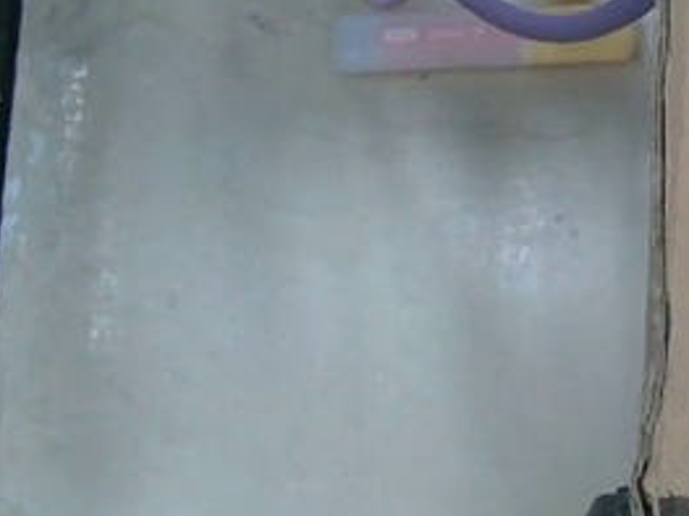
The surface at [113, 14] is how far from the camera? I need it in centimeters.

Approximately 48.9 centimeters.

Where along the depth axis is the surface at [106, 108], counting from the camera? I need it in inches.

Its depth is about 18.9 inches.

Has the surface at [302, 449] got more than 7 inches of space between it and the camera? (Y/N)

Y

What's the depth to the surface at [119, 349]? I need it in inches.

Around 18.0 inches.

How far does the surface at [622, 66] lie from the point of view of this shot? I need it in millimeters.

About 459 millimeters.

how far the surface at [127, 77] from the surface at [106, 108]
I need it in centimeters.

Straight line: 1.5 centimeters.

